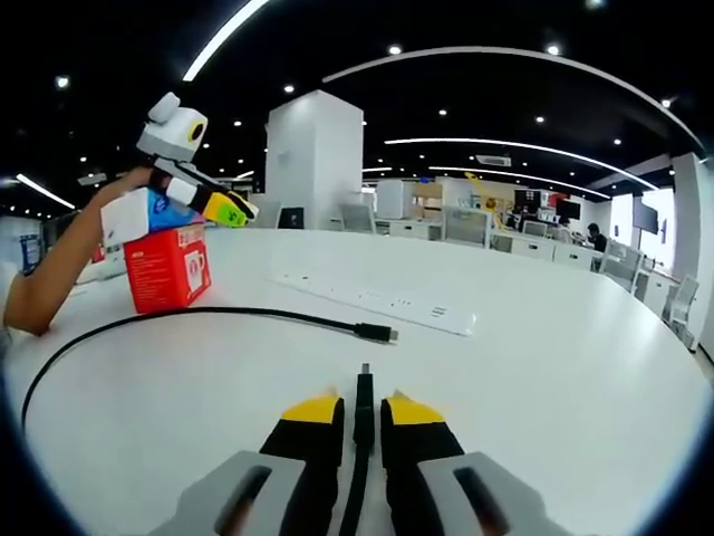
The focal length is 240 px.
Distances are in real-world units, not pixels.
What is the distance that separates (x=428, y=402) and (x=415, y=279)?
0.820ft

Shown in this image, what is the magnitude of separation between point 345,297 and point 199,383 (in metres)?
0.189

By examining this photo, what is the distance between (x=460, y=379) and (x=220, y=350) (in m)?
0.183

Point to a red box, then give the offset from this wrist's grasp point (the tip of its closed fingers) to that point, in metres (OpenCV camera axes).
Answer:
(165, 266), offset (-0.230, -0.073, 0.073)

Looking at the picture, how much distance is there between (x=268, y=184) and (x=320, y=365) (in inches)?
133.13

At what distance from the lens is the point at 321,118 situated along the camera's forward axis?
2.346m

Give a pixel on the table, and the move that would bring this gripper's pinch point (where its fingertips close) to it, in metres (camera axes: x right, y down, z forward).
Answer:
(536, 380), offset (0.118, 0.016, -0.002)

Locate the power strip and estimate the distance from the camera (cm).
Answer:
[379, 298], 27.8 cm

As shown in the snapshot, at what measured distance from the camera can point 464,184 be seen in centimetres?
494.2

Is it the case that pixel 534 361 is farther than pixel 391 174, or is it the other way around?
pixel 391 174

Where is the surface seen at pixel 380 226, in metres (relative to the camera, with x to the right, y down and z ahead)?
(0.218, -0.565, 2.334)

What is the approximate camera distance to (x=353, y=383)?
14.0 cm

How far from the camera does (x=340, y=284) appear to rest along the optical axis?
32.5 cm

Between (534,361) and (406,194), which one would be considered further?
(406,194)

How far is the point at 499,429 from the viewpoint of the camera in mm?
94

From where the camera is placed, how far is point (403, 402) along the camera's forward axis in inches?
3.67

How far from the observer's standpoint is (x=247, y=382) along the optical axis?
132 mm

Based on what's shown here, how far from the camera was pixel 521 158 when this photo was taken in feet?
13.724

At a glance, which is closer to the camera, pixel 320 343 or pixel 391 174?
pixel 320 343

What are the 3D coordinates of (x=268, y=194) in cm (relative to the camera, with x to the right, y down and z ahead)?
(-127.5, -122.1, 297.2)

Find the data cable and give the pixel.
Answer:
(202,310)
